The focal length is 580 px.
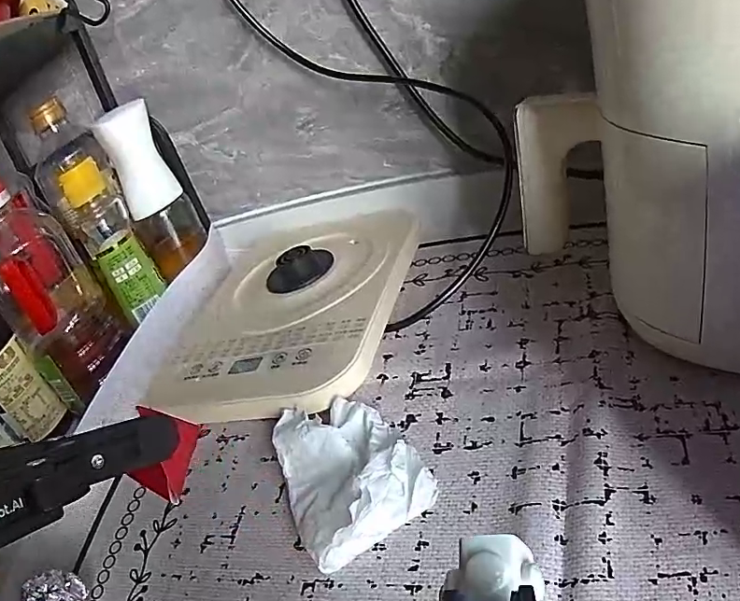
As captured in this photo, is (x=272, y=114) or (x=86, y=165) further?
(x=272, y=114)

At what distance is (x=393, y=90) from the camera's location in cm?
45.2

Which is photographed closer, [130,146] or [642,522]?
[642,522]

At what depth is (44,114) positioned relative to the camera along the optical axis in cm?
44.2

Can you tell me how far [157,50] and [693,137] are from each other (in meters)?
0.448

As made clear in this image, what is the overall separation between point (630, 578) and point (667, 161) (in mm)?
183

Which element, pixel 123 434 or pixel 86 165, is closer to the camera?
pixel 123 434

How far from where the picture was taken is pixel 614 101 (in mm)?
243

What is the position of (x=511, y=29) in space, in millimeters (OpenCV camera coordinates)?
(94, -214, 398)

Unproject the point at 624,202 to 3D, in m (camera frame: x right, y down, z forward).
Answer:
(0.124, -0.055, 0.269)

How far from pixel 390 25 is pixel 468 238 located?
19.2cm

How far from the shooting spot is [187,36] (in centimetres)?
45.7

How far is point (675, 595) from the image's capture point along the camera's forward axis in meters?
0.182

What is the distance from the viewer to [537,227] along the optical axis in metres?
0.367

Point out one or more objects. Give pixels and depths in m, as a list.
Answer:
- carton (171, 461): 0.217 m
- patterned white cloth (669, 489): 0.225 m

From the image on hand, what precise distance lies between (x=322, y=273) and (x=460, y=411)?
0.569 feet

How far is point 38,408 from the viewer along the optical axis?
0.434 metres

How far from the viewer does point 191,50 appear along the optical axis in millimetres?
465
